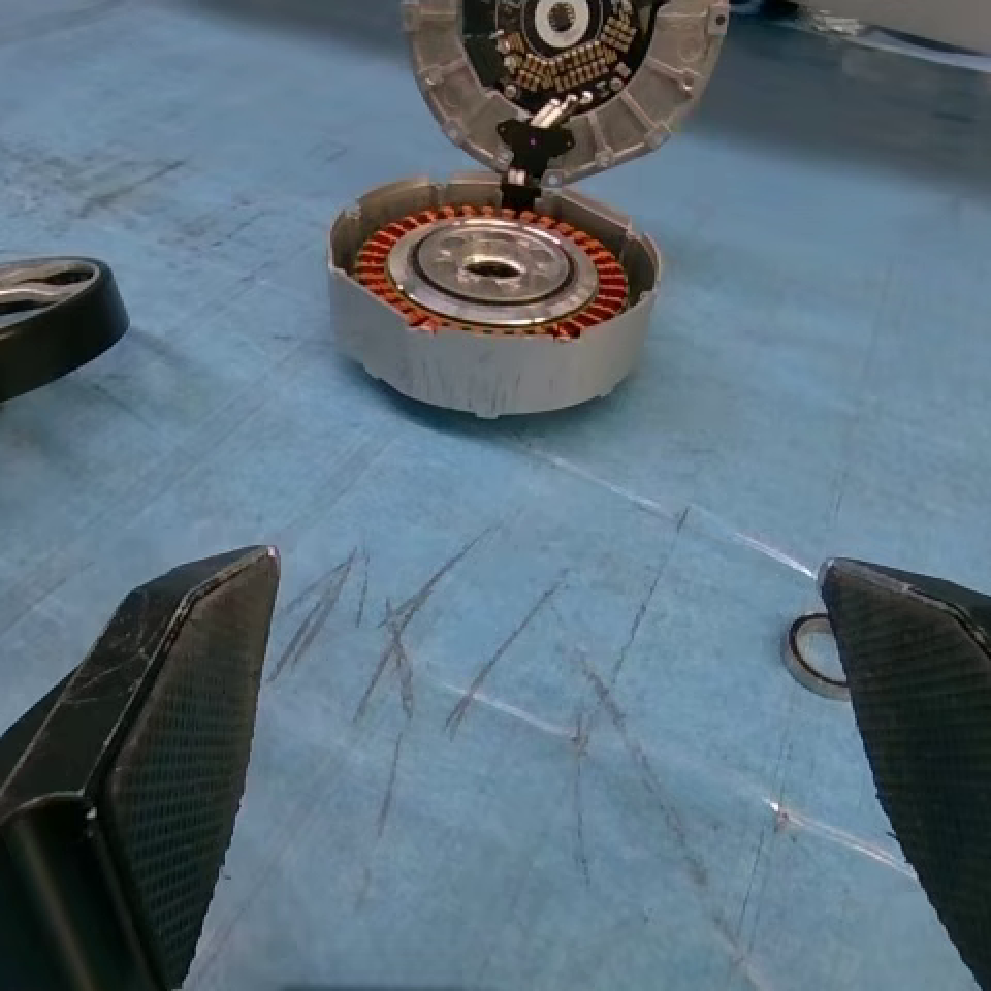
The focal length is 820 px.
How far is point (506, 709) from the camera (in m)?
0.170
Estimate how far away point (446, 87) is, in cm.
26.8
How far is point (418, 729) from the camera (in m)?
0.165
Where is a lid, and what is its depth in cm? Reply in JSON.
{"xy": [616, 71], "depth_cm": 27.0}
